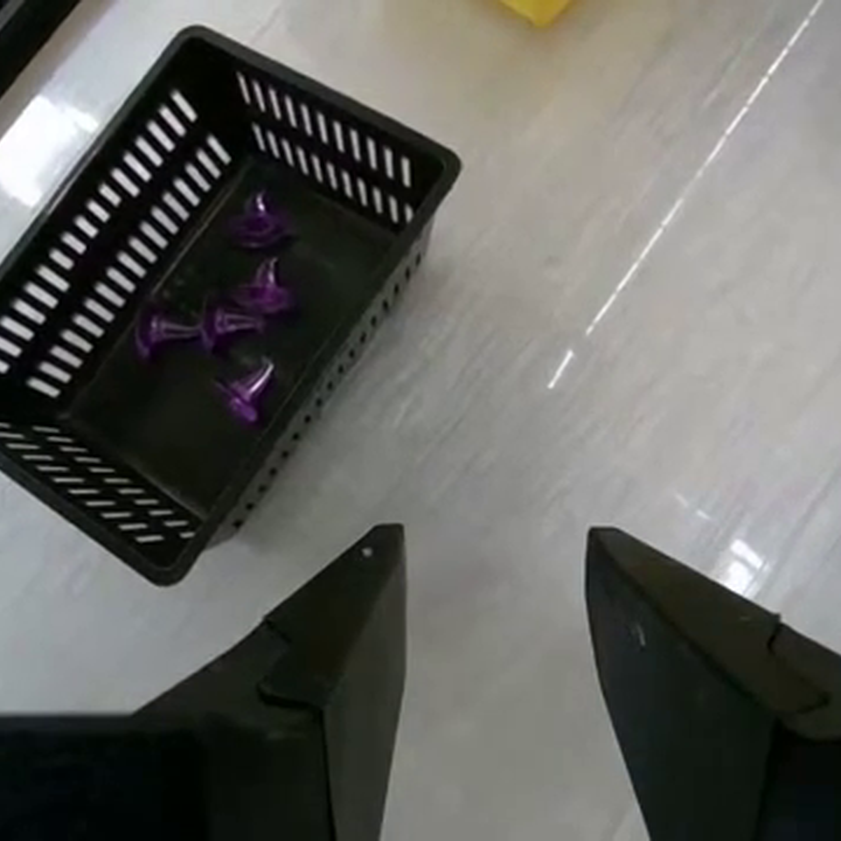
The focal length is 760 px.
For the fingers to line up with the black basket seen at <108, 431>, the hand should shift 12.9 centimetres to the left.
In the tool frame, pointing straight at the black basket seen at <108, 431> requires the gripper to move down.
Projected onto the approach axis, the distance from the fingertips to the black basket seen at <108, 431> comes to 16.5 centimetres.
